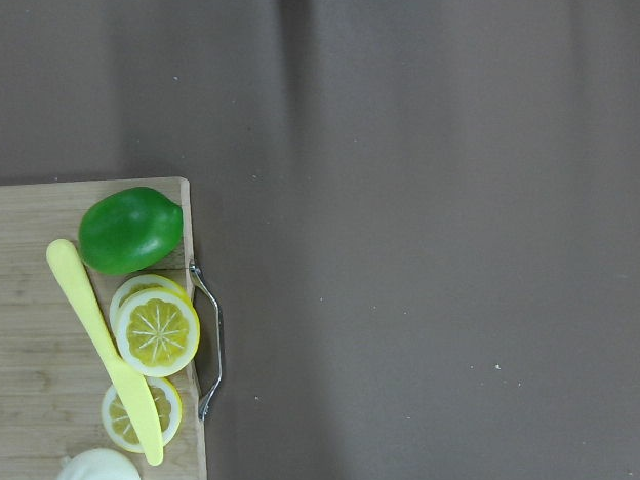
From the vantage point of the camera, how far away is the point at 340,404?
349 millimetres

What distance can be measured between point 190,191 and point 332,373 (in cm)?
17.0

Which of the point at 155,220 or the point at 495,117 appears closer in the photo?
the point at 155,220

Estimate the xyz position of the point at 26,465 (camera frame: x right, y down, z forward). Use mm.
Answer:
(-218, 167, 350)

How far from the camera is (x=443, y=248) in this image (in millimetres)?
339

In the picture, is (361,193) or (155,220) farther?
(361,193)

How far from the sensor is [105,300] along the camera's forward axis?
0.338 meters

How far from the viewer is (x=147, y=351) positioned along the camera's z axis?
1.059ft

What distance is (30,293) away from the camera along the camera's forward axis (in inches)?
13.52

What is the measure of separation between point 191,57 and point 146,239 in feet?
0.464

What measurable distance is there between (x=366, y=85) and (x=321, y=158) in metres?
0.060

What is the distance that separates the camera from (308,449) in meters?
0.352

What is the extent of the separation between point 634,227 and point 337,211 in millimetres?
207

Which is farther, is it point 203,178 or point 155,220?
point 203,178

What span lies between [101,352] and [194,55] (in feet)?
0.725

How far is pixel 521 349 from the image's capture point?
0.339m

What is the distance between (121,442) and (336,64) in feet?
1.018

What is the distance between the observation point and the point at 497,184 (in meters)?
0.334

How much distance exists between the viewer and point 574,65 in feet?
1.072

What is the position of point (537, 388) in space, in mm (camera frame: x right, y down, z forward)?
(156, 106, 340)

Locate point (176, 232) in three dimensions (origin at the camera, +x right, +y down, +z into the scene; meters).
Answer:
(-0.092, -0.005, 0.307)
